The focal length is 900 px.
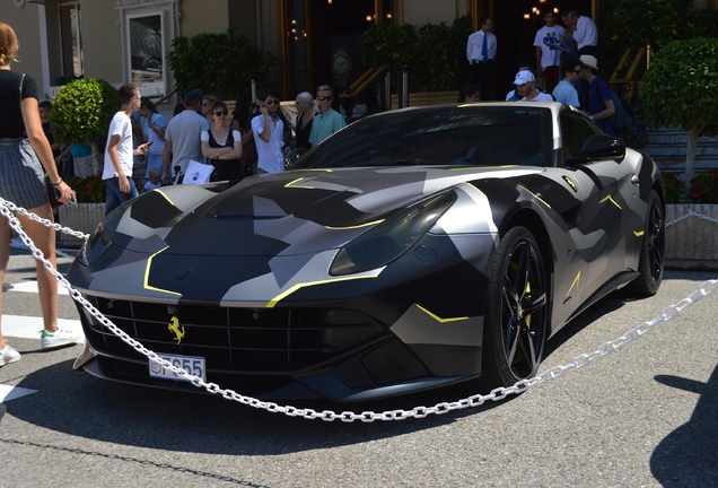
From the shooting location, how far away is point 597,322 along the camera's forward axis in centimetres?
554

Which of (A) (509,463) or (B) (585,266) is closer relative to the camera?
(A) (509,463)

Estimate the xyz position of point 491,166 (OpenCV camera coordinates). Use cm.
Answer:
(68, -40, 462)

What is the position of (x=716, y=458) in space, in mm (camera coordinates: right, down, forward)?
(1296, 776, 3254)

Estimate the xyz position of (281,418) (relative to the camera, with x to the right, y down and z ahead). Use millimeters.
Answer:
(-331, 746, 3838)

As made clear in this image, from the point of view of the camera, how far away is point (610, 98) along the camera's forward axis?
31.7 feet

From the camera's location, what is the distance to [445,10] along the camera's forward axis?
16.5 m

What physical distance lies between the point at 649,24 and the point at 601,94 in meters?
4.63

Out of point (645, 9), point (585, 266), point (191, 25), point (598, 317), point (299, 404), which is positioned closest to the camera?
point (299, 404)

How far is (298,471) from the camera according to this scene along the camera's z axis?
127 inches

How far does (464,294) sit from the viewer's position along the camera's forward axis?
11.8 ft

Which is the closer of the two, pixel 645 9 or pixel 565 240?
pixel 565 240

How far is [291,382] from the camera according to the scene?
3.55 m

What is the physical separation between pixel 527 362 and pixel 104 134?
9.63 m

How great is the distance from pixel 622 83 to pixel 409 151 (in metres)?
9.09

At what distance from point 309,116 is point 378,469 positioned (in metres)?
6.93

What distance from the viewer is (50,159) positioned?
5.07 meters

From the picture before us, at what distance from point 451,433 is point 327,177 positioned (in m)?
1.54

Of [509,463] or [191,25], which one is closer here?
[509,463]

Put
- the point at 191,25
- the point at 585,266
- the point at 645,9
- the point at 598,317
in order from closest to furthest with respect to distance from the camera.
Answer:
1. the point at 585,266
2. the point at 598,317
3. the point at 645,9
4. the point at 191,25

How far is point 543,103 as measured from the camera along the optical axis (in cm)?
531

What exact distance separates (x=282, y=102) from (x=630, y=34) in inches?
268

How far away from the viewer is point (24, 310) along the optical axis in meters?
6.88
